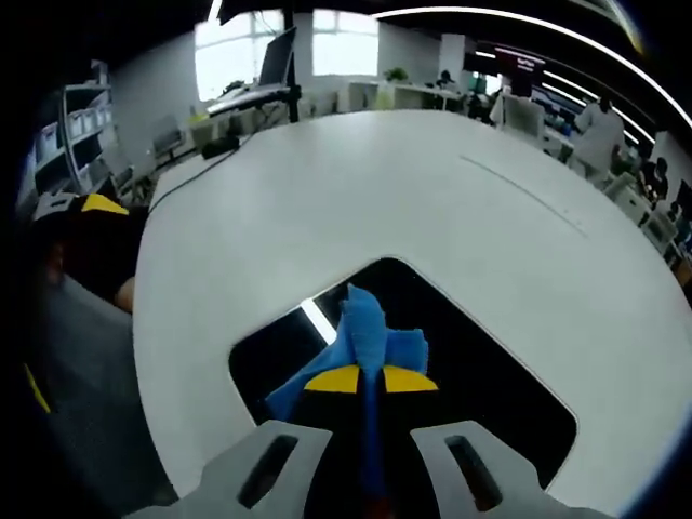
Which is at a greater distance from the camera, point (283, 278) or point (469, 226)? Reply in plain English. Point (469, 226) lies farther out.
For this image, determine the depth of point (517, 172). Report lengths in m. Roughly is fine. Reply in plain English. Roughly 0.38 metres.
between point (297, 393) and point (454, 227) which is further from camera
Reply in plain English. Point (454, 227), it's more distant.
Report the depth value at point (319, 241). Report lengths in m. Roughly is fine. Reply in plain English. Somewhere near 0.21 metres.
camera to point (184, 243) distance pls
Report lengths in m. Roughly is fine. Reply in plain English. It's roughly 0.21 metres from the lens.
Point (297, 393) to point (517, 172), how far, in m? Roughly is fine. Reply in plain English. Approximately 0.54 metres.
